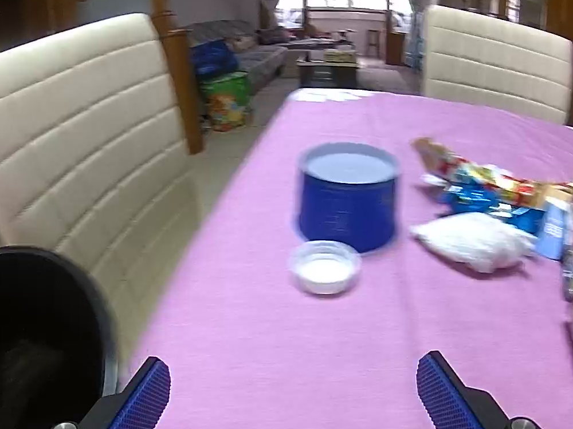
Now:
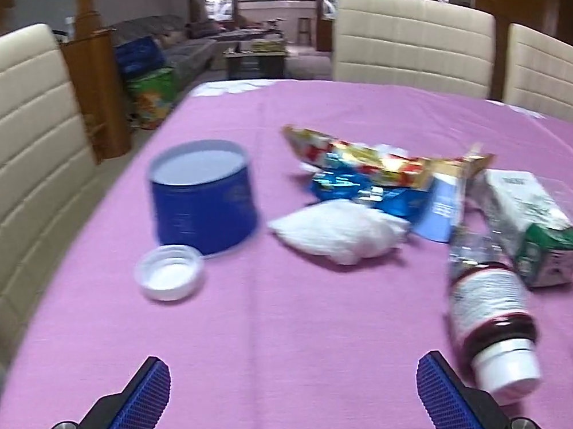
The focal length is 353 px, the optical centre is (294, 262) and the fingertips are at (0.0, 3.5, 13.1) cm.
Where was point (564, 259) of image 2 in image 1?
out of view
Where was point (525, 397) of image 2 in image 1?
out of view
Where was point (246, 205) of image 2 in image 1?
[389, 209]
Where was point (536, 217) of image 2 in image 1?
out of view
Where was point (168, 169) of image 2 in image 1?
[318, 166]
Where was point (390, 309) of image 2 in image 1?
[520, 315]
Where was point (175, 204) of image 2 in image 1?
[332, 201]
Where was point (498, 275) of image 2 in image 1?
out of view
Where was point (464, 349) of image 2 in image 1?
out of view
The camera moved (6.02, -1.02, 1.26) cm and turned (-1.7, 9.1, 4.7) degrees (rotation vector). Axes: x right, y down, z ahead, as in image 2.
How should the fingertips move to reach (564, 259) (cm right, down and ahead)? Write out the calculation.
Same point in image 1: out of view, so can't triangulate
Depth: about 19.4 cm
Right of the camera: about 19.0 cm
Down from the camera: about -0.2 cm
Offset = (right, down, depth) - fingertips = (19.0, -0.2, 19.4) - (0.0, 3.5, 13.1) = (19.0, -3.7, 6.3) cm
If I closed now, would that point be between the fingertips? no
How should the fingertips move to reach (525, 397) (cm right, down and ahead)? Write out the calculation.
Same point in image 1: out of view, so can't triangulate
Depth: about 15.1 cm
Right of the camera: about 12.6 cm
Down from the camera: about 7.3 cm
Offset = (right, down, depth) - fingertips = (12.6, 7.3, 15.1) - (0.0, 3.5, 13.1) = (12.6, 3.8, 2.0) cm
If I closed now, would that point be between the fingertips? no
